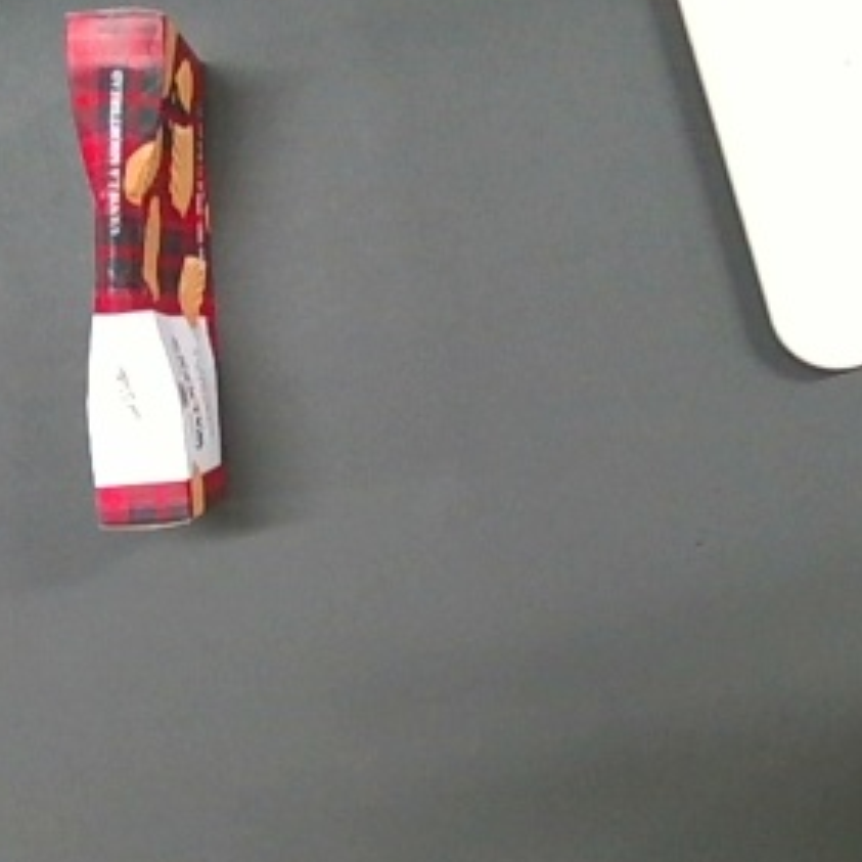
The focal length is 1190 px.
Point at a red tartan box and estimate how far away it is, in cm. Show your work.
Position in the image: (136, 69)
Endpoints: (132, 11), (161, 526)
Apparent span = √((161 - 132)² + (526 - 11)²) = 516 px
Physical span ≈ 20.7 cm
Distance from the camera = focal length · physical span / apparent span = 1190 · 20.7 / 516 = 47.7 cm
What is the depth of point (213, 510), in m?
0.62
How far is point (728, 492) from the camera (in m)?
0.60
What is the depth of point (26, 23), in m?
0.57
